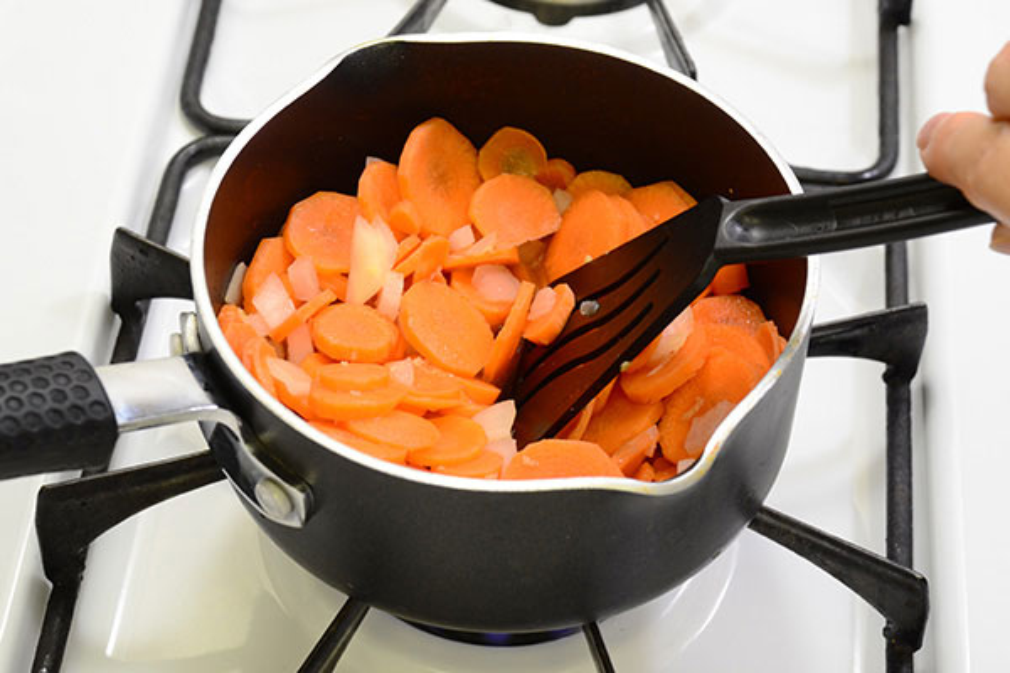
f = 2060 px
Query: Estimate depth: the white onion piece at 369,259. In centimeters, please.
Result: 61.7
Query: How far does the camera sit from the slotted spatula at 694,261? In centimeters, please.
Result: 55.1
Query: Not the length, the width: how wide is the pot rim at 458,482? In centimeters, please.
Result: 15.7
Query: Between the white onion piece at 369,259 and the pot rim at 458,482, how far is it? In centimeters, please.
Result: 13.1
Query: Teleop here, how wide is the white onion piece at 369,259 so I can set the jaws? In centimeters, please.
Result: 1.3
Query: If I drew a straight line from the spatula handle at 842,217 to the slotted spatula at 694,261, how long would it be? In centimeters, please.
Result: 4.8
